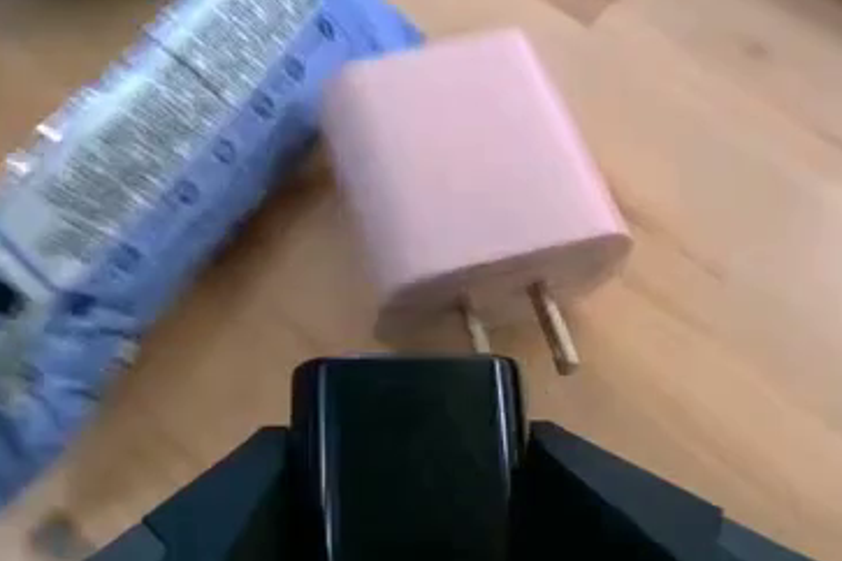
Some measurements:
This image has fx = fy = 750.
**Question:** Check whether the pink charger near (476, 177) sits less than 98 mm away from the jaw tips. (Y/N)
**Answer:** Y.

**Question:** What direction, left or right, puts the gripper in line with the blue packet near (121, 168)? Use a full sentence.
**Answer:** Relative to the gripper, the blue packet near (121, 168) is on the left.

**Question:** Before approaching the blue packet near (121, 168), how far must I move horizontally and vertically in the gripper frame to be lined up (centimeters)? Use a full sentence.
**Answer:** The sideways and vertical offset from the gripper's axis to the blue packet near (121, 168) is 4.6 cm left and 3.8 cm up.

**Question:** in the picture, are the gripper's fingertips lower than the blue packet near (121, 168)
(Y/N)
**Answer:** Y.

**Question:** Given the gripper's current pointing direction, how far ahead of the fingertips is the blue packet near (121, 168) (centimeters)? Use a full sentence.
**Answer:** The along-axis distance from the fingertips to the blue packet near (121, 168) works out to 2.4 cm.

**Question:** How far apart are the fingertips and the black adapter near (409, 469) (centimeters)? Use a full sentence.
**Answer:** Measured at the fingertips, my distance to the black adapter near (409, 469) is 1.9 cm.

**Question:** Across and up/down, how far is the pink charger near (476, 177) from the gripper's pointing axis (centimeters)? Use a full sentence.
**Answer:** To line the gripper up with the pink charger near (476, 177) in its own frame, it should move 1.0 cm right and 3.7 cm up.

